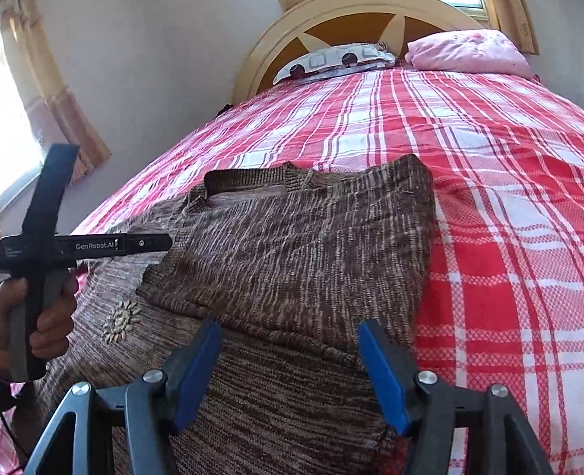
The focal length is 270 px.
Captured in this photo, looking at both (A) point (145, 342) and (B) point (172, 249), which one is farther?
(B) point (172, 249)

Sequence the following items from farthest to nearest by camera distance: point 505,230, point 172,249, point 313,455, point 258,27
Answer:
point 258,27 > point 172,249 > point 505,230 > point 313,455

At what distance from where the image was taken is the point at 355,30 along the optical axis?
116.9 cm

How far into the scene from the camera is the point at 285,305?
15.4 centimetres

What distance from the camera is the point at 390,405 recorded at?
0.217ft

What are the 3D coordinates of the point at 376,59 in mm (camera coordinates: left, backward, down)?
(-397, -1008, -848)

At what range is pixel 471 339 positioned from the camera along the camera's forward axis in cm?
10.0

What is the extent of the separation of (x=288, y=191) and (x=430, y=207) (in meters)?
0.151

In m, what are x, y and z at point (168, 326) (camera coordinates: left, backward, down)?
(0.097, -0.184, 0.068)

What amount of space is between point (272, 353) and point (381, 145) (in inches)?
11.49

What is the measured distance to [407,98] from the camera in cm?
49.6

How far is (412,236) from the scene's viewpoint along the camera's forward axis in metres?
0.154

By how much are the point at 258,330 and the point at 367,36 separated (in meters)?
1.658

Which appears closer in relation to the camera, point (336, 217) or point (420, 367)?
point (420, 367)

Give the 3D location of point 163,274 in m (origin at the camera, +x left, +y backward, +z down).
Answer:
(0.127, -0.239, 0.035)

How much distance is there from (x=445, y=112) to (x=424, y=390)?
47.6cm

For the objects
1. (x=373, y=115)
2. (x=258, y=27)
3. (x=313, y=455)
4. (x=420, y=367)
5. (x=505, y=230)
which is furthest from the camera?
(x=258, y=27)

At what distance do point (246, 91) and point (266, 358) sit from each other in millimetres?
1940

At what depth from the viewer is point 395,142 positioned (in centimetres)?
31.3

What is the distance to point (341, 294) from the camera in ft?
0.471

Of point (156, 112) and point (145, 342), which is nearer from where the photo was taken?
point (145, 342)

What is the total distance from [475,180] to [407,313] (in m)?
0.181

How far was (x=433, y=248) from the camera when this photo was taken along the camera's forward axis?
0.156 metres
